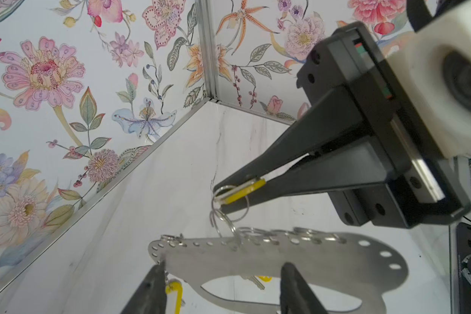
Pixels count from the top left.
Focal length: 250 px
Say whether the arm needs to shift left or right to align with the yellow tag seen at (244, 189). Right
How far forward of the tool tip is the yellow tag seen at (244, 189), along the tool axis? 3.5 centimeters
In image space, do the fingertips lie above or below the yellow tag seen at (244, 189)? Below
